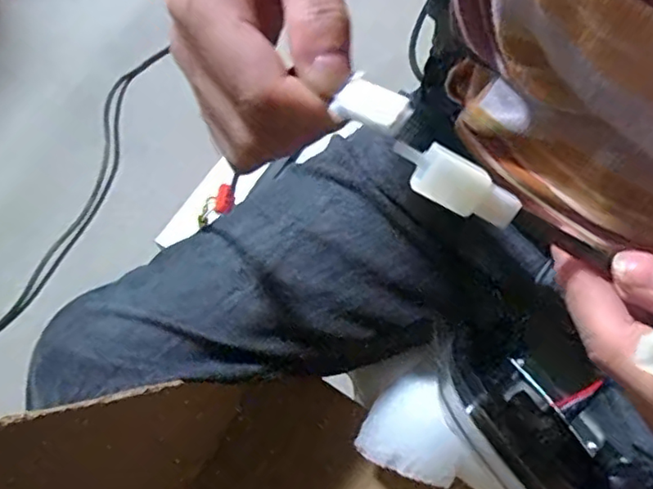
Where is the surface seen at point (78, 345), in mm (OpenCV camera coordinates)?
(-171, 70, 408)

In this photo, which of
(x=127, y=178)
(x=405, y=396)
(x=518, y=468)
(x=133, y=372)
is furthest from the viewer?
(x=127, y=178)

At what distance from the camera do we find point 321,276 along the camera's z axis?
40.3 centimetres

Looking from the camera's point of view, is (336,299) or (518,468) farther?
(336,299)

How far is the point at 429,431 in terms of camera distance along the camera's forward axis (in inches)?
17.11

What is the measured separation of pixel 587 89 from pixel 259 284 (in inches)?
9.30

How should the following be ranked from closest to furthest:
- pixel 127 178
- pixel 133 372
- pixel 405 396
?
1. pixel 133 372
2. pixel 405 396
3. pixel 127 178

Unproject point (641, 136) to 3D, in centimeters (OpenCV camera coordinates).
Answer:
(13.3, -4.6, 24.9)

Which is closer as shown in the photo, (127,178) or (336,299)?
(336,299)

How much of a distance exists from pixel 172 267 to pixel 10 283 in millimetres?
993

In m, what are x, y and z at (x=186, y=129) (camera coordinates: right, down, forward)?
(-0.236, -0.194, 1.000)

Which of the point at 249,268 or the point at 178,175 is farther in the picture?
the point at 178,175

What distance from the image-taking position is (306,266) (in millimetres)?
402

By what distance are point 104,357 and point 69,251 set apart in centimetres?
53.2

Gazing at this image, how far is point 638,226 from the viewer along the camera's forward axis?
0.297 m

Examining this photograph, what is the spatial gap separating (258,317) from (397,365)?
0.125 m

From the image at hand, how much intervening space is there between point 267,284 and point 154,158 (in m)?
0.636

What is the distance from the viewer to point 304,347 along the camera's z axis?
0.408m

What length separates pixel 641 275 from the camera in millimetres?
165

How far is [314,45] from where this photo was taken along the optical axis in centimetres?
16.4

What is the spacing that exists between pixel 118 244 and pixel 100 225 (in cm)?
4.6

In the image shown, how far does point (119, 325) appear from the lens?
40.3 centimetres

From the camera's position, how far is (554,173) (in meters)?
0.319
